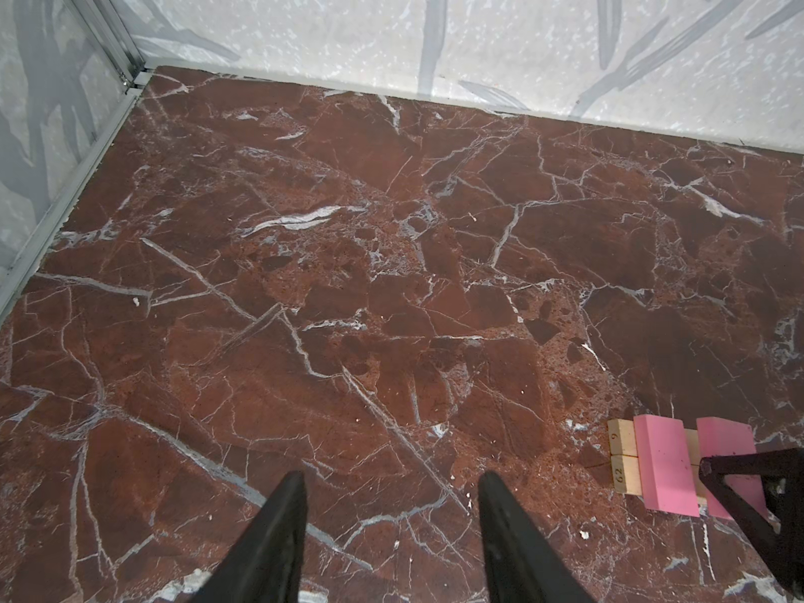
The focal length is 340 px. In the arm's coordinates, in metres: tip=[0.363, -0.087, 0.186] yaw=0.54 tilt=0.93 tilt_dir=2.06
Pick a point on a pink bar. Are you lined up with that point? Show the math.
Pink bar: at (661, 438)
Going straight down, the gripper lands at: (376, 488)
Gap right in the picture ≈ 0.208 m
Gap up in the picture ≈ 0.030 m
Picture right, in the arm's axes = (cos(yaw), sin(yaw)) = (cos(0.54), sin(0.54)) = (0.858, 0.514)
Picture up, in the arm's axes = (-sin(yaw), cos(yaw)) = (-0.514, 0.858)
Move = gap right · picture right + gap up · picture up = 0.208 · (0.858, 0.514) + 0.030 · (-0.514, 0.858) = (0.163, 0.133) m
Goal = tip + move = (0.363, -0.087) + (0.163, 0.133) = (0.526, 0.046) m
Length of the move = √(0.163² + 0.133²) = 0.210 m
Lined up (within 0.02 m)? 0.210 ≥ 0.02, so no
